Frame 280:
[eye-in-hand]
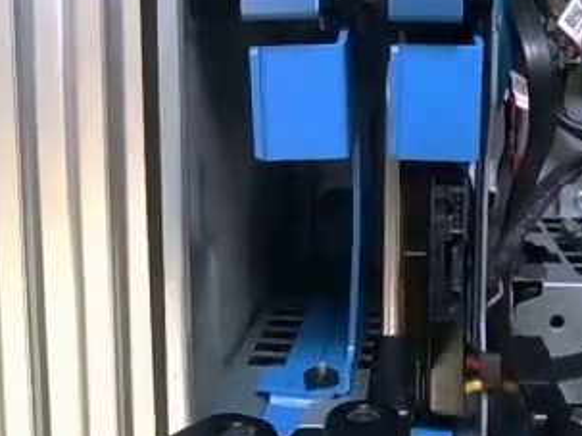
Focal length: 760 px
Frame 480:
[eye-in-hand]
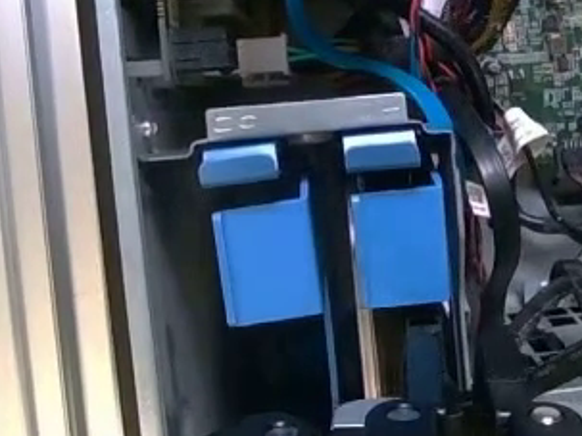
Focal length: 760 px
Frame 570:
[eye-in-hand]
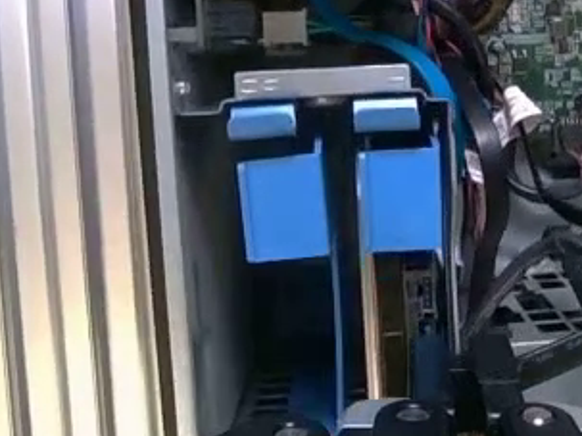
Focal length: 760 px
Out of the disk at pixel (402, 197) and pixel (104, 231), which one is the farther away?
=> pixel (104, 231)
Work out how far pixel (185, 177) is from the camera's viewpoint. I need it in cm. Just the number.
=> 20
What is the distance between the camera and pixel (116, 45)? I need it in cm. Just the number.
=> 34
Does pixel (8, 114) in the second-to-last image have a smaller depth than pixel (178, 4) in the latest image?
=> No
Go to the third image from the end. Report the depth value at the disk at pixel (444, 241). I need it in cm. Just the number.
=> 18
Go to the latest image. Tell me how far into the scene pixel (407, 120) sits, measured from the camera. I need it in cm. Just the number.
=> 18
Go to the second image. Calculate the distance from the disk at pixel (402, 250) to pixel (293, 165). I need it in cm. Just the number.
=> 3
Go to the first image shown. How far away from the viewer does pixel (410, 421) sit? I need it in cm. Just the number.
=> 11
